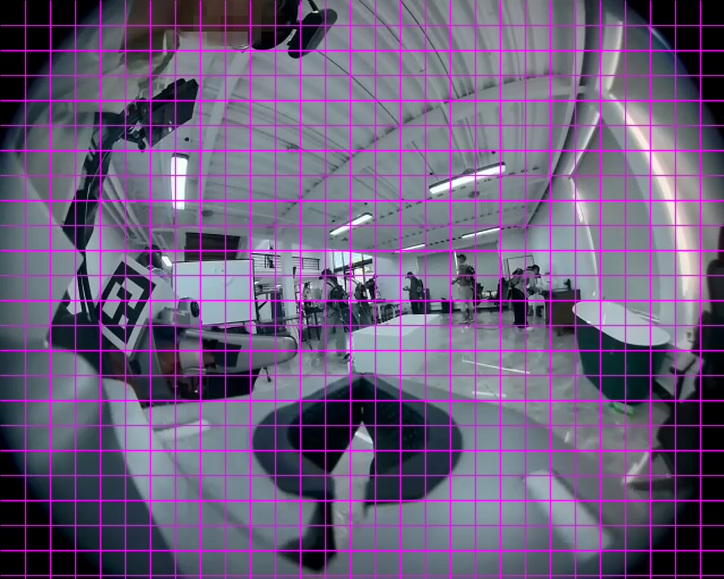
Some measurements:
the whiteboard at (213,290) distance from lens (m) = 1.88
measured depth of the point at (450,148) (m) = 1.82
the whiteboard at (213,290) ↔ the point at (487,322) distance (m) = 5.72
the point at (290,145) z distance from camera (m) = 1.61
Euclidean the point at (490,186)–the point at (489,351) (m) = 2.93
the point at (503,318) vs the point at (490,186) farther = point at (503,318)
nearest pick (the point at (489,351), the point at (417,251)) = point at (489,351)
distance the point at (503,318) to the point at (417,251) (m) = 3.32
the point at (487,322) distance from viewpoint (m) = 3.86
